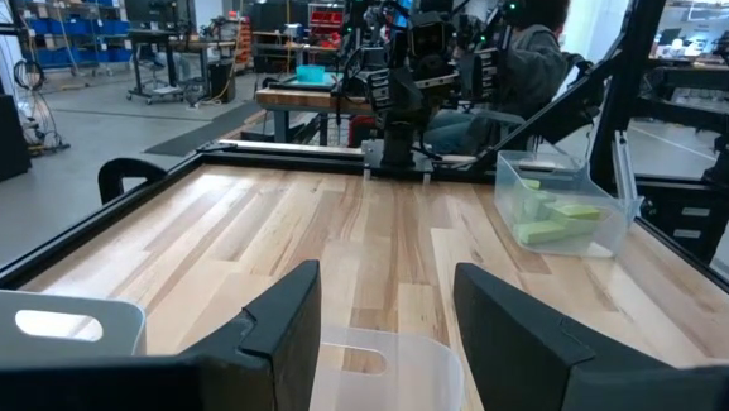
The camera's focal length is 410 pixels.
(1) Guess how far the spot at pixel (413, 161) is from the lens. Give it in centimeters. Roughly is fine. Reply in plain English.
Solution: It's roughly 77 cm from the lens.
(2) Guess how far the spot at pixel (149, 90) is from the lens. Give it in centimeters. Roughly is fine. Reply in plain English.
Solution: It's roughly 473 cm from the lens.
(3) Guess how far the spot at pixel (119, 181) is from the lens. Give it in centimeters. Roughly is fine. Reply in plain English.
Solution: It's roughly 62 cm from the lens.
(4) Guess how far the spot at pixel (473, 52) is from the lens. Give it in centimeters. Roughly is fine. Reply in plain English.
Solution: It's roughly 56 cm from the lens.
